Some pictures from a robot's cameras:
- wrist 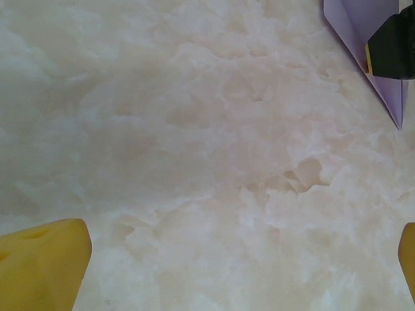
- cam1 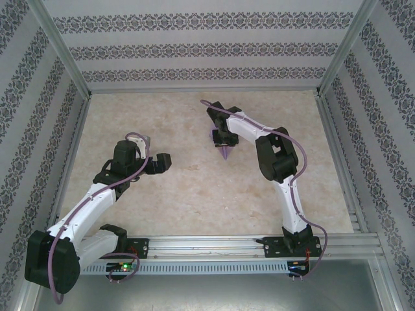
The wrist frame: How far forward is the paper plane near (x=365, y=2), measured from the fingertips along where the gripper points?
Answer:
0.306 m
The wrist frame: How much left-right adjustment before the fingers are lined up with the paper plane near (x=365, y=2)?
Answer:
0.136 m to the right
